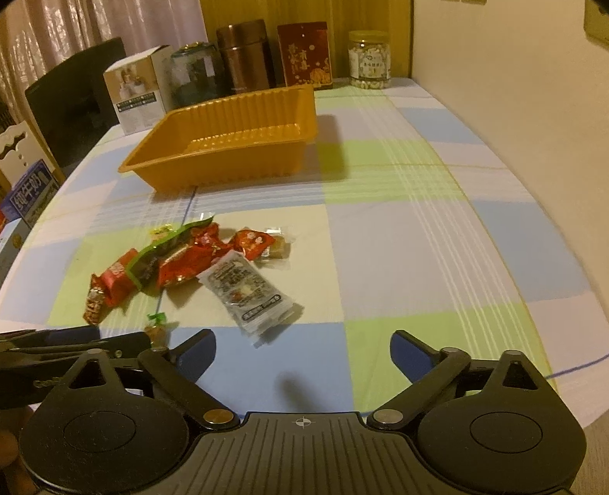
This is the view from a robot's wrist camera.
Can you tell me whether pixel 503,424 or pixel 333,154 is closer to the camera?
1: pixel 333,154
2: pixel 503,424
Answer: 2
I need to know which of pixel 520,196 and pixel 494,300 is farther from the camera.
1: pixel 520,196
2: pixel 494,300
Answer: 1
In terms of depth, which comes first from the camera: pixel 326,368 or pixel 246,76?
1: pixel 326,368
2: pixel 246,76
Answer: 1
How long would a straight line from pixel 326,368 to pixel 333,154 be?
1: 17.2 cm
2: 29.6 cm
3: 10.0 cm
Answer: 2
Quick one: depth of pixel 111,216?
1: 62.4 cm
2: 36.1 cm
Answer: 2
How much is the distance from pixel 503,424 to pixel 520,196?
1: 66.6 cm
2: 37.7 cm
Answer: 2
